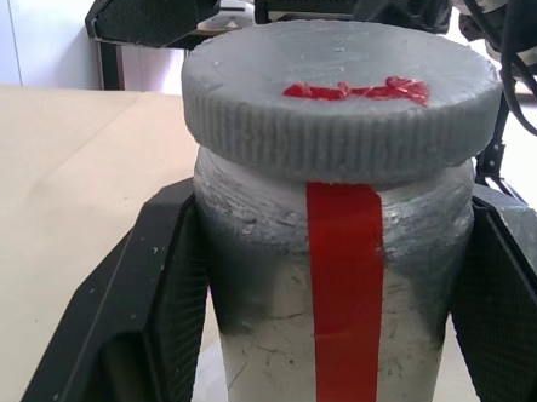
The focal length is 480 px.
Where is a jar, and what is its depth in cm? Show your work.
Position in the image: (338, 354)
Endpoints: (206, 234), (468, 234)
Span in pixels = 468 - 206 = 262 px
Actual span ≈ 4.1 cm
Depth = focal length · actual span / span in pixels = 480 · 4.1 / 262 = 7.5 cm
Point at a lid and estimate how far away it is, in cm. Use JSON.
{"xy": [338, 112], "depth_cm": 5.8}
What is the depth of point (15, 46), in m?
0.91
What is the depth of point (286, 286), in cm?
6.9
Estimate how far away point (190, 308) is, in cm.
7.6
